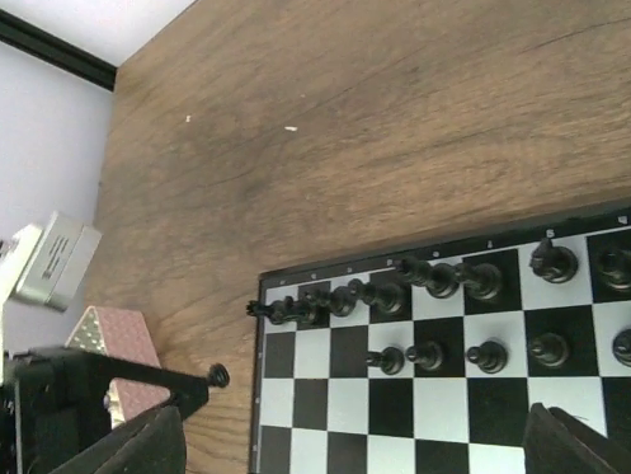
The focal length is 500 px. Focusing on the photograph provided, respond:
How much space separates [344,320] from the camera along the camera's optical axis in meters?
0.31

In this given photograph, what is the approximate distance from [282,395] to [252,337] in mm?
74

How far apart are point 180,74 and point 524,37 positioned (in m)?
0.43

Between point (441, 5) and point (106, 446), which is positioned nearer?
point (106, 446)

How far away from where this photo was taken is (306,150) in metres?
0.40

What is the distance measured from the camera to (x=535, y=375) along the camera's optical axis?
22.0 cm

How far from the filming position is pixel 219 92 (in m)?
0.53

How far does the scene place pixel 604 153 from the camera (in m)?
0.24

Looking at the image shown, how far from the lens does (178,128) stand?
569mm

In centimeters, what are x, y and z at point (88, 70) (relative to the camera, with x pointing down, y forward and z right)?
(-24.9, 77.4, -34.1)

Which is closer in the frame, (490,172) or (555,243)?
(555,243)

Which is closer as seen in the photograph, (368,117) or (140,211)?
(368,117)

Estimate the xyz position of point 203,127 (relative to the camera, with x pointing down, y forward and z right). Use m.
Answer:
(-0.113, 0.530, -0.116)

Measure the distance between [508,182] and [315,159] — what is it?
6.46 inches

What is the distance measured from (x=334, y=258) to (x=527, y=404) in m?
0.15

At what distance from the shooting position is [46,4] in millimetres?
678

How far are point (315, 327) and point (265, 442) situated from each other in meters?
0.09

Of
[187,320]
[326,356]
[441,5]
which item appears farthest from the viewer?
[187,320]

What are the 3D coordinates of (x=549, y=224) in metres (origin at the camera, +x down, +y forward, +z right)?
(-0.006, 0.234, 0.113)

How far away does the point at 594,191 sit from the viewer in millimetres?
238

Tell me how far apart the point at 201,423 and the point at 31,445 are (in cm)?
23.4

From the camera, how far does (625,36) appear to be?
0.25m

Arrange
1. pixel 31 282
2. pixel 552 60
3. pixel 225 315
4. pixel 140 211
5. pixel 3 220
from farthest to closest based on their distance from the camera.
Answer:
pixel 3 220 > pixel 140 211 > pixel 225 315 > pixel 552 60 > pixel 31 282
